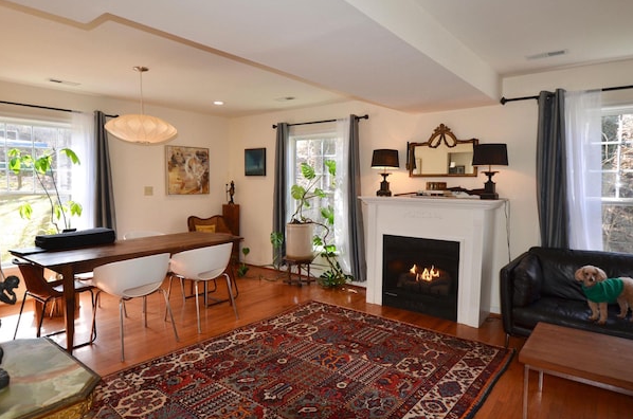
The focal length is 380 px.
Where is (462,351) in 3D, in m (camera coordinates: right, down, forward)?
(1.17, 1.15, 3.05)

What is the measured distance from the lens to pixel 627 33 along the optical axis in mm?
2671

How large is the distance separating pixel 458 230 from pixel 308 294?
1956 millimetres

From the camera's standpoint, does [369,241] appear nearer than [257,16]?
No

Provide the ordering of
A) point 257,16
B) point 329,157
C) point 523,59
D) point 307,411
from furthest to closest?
point 329,157 > point 523,59 > point 307,411 > point 257,16

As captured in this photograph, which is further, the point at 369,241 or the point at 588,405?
the point at 369,241

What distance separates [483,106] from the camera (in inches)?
153

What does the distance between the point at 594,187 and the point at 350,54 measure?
2617 mm

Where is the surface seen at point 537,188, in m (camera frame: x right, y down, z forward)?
(2.11, -0.20, 3.59)

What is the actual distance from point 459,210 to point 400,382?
6.00ft

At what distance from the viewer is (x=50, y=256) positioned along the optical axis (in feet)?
9.85

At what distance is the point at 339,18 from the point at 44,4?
52.6 inches

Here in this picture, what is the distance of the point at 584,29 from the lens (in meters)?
2.60

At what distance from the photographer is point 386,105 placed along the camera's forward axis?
3804mm

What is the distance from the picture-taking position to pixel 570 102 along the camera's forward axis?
3.43 metres

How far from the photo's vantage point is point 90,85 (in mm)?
4288

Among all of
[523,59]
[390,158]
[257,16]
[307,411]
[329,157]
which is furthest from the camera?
[329,157]

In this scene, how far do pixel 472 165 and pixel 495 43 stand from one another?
125 cm

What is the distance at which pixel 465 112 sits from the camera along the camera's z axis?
13.2 feet

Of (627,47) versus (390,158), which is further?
(390,158)

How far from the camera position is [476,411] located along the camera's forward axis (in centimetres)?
227

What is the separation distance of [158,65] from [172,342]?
8.15 feet

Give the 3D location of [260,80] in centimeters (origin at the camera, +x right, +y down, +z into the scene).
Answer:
(-59, -136, 401)
